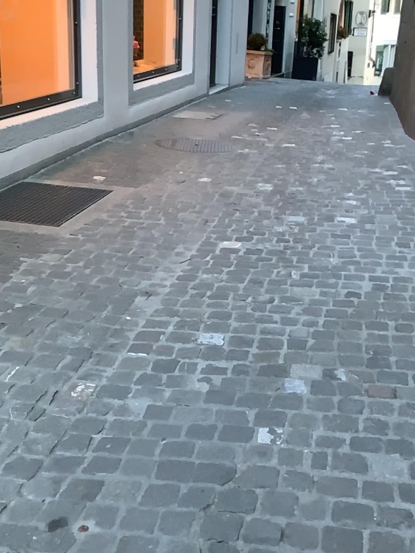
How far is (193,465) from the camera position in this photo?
217 cm

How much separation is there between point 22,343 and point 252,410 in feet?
3.08

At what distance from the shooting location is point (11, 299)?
3285 millimetres

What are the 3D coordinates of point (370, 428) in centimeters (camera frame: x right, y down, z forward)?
(48, 45, 233)

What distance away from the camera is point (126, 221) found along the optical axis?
442cm

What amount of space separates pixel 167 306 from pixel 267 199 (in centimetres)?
187

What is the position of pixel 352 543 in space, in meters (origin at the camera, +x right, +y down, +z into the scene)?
(0.34, 0.62, 1.84)

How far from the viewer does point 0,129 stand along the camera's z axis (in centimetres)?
492

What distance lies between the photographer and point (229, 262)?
12.4 ft

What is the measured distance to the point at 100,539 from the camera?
1.88 m

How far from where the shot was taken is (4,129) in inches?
195

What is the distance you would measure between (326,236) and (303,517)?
2.42 meters

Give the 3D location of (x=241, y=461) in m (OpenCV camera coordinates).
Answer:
(0.09, 0.51, 2.18)

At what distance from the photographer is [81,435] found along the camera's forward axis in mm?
2333

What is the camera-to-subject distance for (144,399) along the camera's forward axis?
2.54 metres
